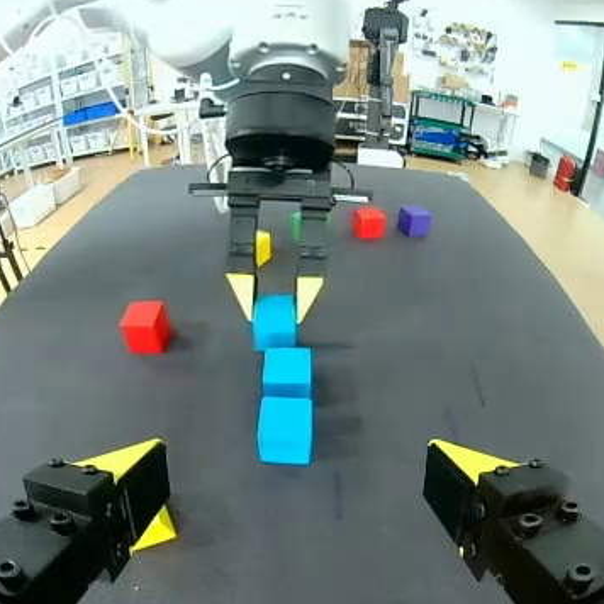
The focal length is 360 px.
Which way do you tap the purple cube @ column 413, row 223, left or right in this view, to close the gap between it and the red cube @ column 146, row 323? left
Which is nearer to bumping into the top border of the picture: the red cube @ column 146, row 323 or the purple cube @ column 413, row 223? the purple cube
Would tapping the red cube @ column 146, row 323 from the right move it closer to the middle of the image? no
If the blue cube @ column 285, row 425 were stacked directly on top of the purple cube @ column 413, row 223, which way would the blue cube @ column 285, row 425 have to shift sideways in the image: left or right? right
